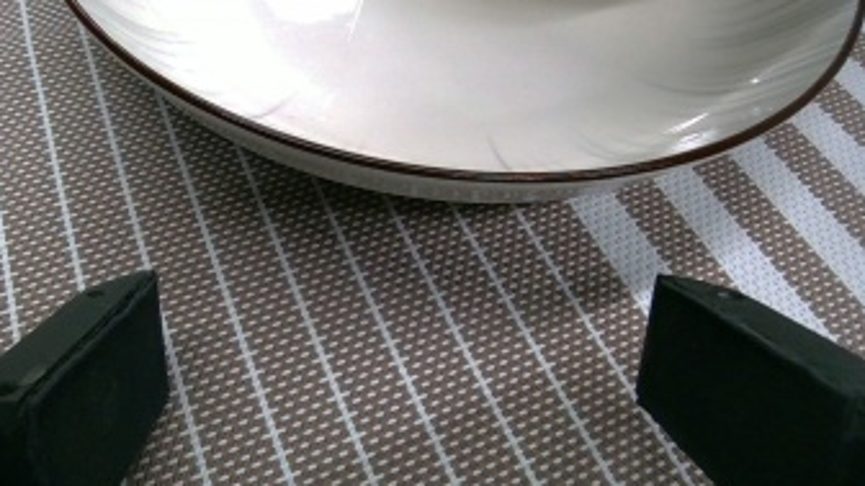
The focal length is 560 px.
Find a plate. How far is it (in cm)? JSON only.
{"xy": [426, 129], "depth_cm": 12.0}
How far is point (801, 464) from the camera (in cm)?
5.9
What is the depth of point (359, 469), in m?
0.094
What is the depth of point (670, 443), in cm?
9.8
